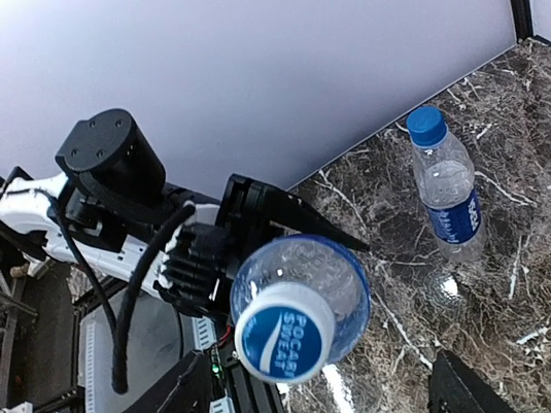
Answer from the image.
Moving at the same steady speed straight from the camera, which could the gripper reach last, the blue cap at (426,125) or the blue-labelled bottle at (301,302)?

the blue cap

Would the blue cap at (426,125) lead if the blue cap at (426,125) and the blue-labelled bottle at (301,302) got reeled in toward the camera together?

no

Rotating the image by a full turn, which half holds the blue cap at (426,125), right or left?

right

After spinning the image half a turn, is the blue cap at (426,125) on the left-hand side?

yes

